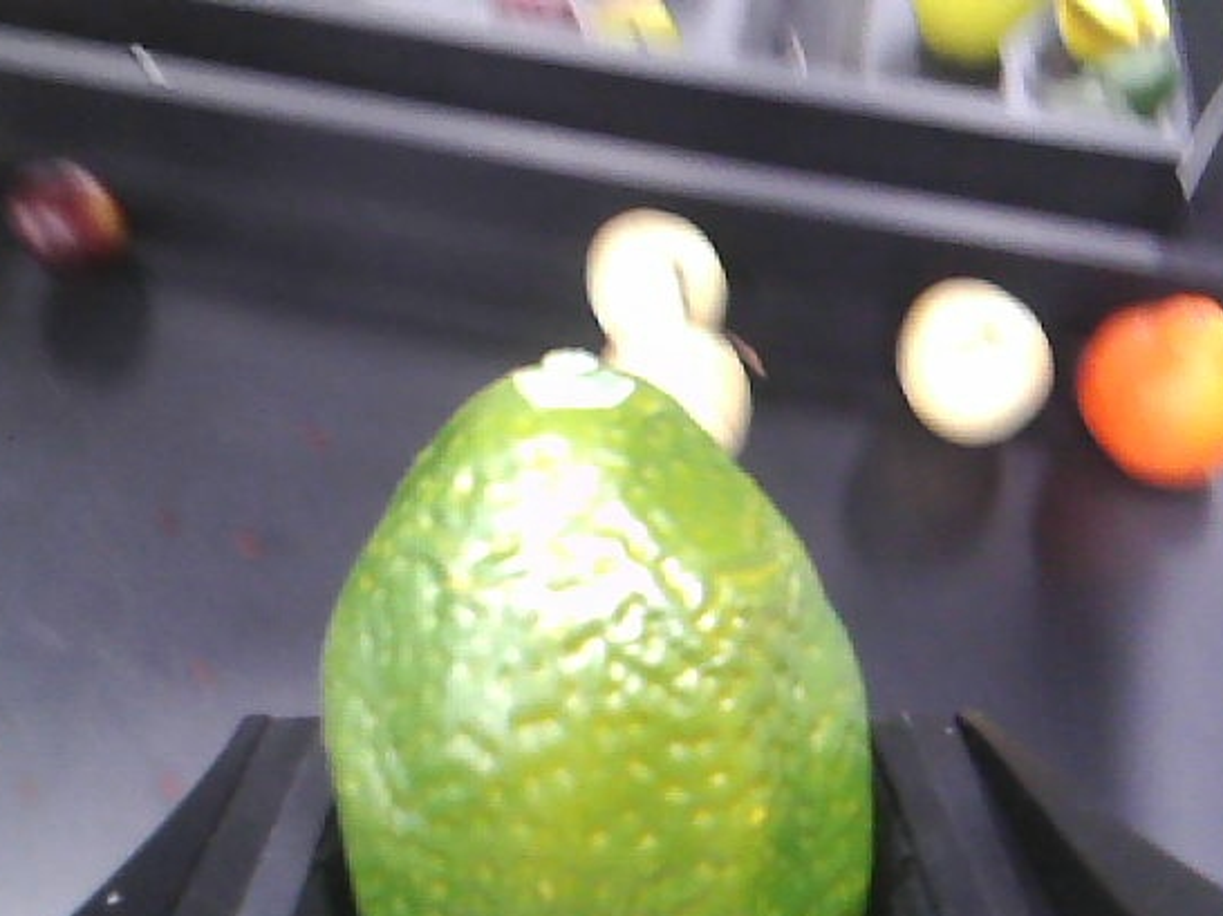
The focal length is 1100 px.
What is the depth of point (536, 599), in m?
0.098
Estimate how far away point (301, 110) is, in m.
0.737
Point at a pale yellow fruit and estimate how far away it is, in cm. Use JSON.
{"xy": [973, 357], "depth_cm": 62.3}
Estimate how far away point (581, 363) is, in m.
0.120
